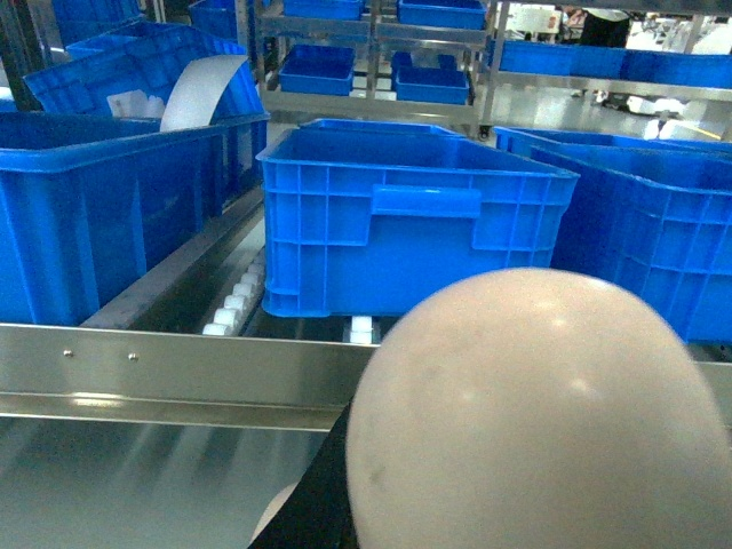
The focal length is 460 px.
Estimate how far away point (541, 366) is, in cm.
6.9
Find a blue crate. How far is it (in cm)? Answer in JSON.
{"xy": [382, 217], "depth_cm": 46.1}
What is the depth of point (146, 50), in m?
0.824
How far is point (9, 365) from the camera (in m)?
0.412
